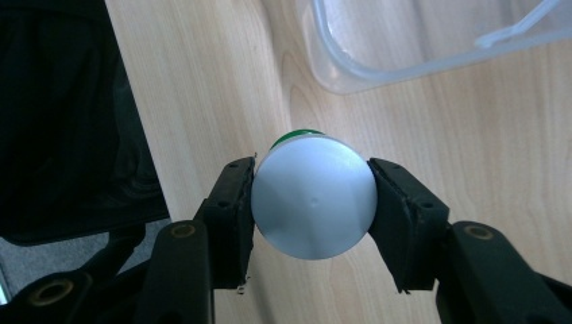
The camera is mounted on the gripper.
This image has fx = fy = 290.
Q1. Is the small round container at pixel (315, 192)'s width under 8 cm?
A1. Yes

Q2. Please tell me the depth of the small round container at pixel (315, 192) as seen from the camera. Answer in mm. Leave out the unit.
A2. 88

